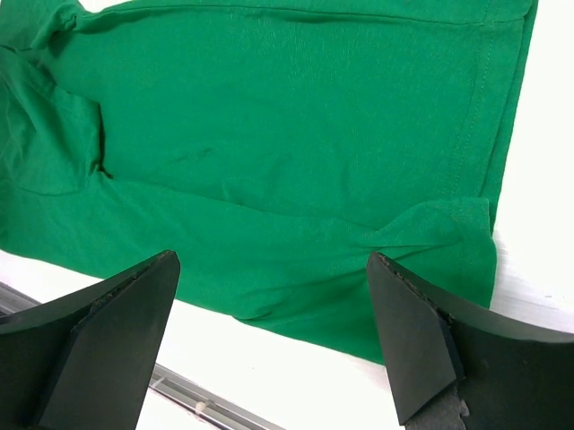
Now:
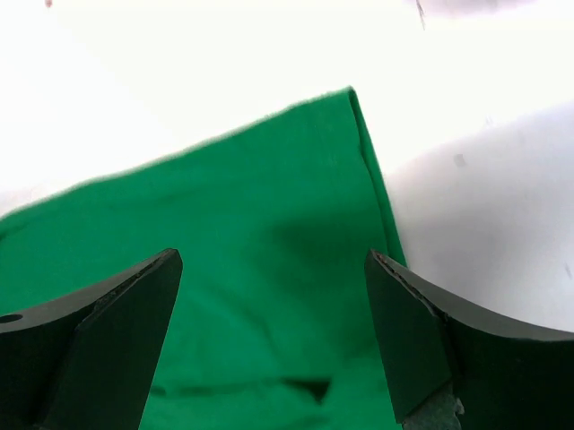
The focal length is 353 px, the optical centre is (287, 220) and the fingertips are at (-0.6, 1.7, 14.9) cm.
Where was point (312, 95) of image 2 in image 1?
out of view
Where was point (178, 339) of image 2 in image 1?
[261, 151]
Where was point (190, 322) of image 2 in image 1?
[282, 138]
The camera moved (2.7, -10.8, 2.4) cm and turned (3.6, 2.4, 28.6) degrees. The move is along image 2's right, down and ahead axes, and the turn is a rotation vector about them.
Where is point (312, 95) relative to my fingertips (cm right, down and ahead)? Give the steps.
Same point in image 1: out of view, so can't triangulate
Estimated depth ≈ 18.5 cm
Right of the camera = (x - centre x) × depth / focal length = (312 - 287) × 18.5 / 353 = 1.3 cm
Down from the camera = (y - centre y) × depth / focal length = (95 - 220) × 18.5 / 353 = -6.6 cm
Offset = (right, down, depth) - fingertips = (1.3, -6.6, 18.5) - (-0.6, 1.7, 14.9) = (1.9, -8.3, 3.6) cm
Between the fingers? no
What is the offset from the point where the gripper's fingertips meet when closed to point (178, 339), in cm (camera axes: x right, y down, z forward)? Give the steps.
Same point in image 1: (261, 151)
Lens distortion: small
With the camera's turn undone = (261, 151) rotated by (-3.6, -2.4, -28.6) degrees = (223, 197)
Parallax in y = 197 - 339 = -142 px
Pixels from centre = 197 - 220 = -23 px
Depth = (focal length × move down - pixels from centre × move ahead) / parallax = (353 × (-10.8) - (-23) × 2.4) / (-142) = (-3812.4 - (-55.2)) / (-142) = -3757.2 / (-142) = 26.5 cm
Right of the camera ≈ -8.3 cm
Down from the camera ≈ 9.0 cm
Offset = (right, down, depth) - fingertips = (-8.3, 9.0, 26.5) - (-0.6, 1.7, 14.9) = (-7.7, 7.3, 11.6) cm
Between the fingers? no
